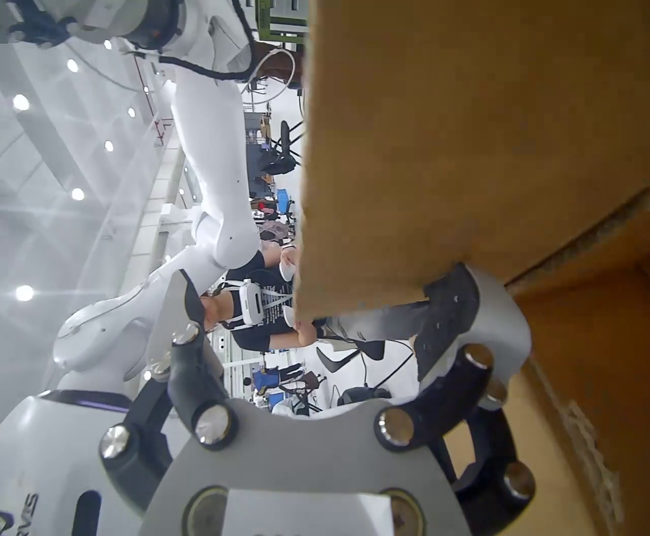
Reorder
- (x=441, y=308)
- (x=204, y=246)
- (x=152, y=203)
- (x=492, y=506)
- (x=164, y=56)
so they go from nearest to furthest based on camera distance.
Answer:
(x=492, y=506), (x=441, y=308), (x=164, y=56), (x=204, y=246), (x=152, y=203)

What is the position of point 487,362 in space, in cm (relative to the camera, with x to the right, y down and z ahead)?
(5.0, 2.9, 6.6)

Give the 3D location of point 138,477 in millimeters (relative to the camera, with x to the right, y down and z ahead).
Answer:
(-45, 56, 57)

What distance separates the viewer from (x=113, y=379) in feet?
1.190

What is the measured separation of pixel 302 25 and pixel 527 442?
1.752 meters

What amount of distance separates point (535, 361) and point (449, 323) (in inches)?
3.87

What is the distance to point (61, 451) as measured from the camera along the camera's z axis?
0.758ft

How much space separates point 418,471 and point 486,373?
33 millimetres

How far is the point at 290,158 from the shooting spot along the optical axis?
3079 millimetres

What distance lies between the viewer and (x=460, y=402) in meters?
0.060

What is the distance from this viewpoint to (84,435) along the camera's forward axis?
0.835 feet

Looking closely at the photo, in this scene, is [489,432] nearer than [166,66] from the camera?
Yes

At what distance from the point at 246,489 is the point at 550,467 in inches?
5.90

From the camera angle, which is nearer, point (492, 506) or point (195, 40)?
point (492, 506)

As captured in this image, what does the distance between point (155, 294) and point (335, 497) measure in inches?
18.69

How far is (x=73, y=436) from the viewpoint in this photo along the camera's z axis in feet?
0.814

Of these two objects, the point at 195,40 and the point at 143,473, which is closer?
the point at 143,473

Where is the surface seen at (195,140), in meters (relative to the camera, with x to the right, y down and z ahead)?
(-0.157, -0.156, 0.309)

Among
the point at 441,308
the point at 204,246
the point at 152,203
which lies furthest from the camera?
the point at 152,203

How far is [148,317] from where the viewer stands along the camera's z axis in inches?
16.32

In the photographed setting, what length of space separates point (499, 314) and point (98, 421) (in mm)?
425

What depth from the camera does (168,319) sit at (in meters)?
0.092

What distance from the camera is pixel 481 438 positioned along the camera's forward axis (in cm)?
6.7
